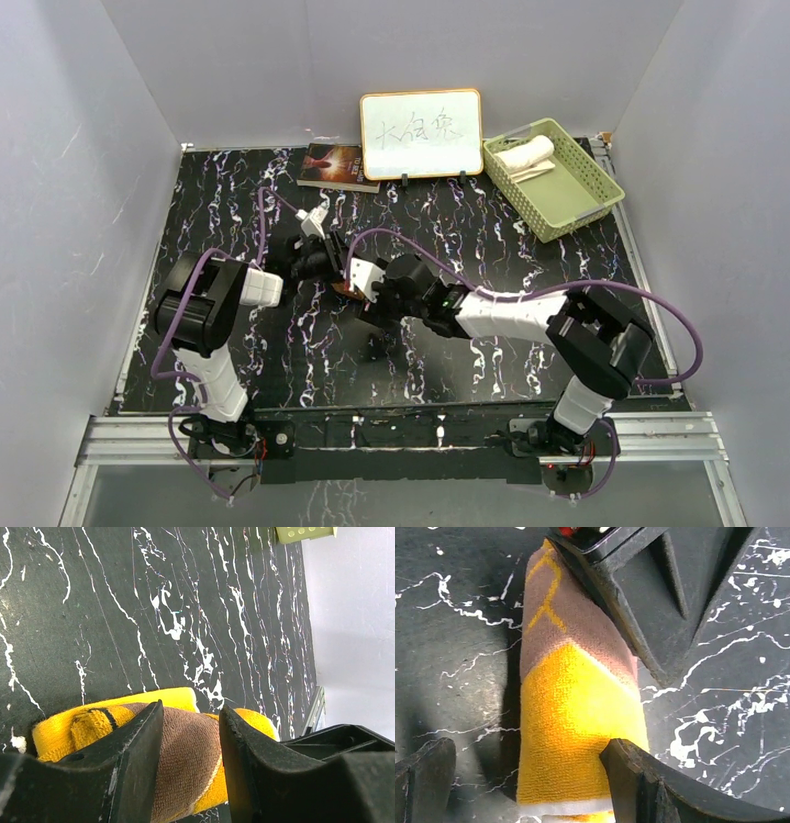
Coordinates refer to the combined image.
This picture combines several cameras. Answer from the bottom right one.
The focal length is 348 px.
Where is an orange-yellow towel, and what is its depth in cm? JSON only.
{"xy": [574, 701], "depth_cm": 14.6}
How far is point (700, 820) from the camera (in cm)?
6.4
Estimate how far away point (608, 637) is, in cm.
15.4
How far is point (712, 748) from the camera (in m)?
0.249
